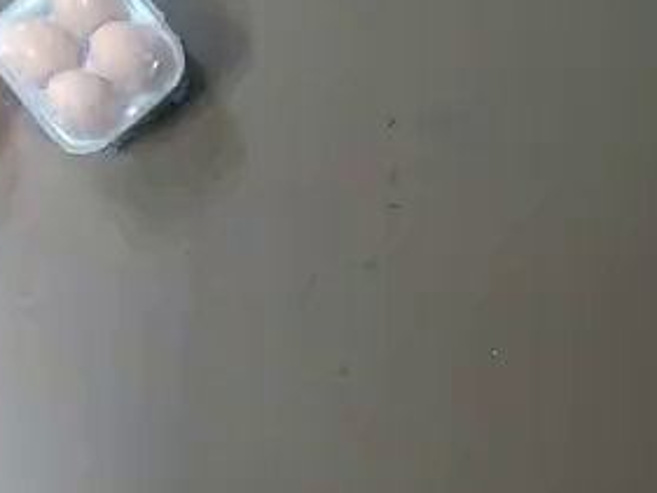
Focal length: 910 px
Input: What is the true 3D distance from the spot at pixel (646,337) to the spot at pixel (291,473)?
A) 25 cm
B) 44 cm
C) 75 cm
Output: A
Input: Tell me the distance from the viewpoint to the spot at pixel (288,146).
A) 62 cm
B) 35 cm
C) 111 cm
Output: A
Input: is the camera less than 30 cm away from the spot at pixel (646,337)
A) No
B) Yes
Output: A
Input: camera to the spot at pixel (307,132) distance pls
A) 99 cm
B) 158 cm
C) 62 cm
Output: C
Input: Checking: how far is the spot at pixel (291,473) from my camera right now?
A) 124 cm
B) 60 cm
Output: B
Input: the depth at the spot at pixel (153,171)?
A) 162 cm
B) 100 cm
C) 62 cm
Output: C
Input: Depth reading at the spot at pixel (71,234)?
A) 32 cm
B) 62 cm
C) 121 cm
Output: B
